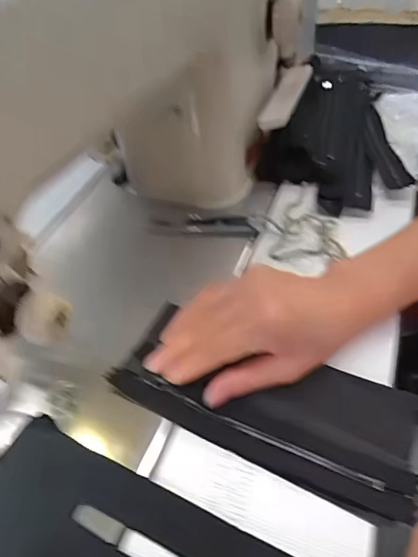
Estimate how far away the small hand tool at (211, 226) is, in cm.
39.6
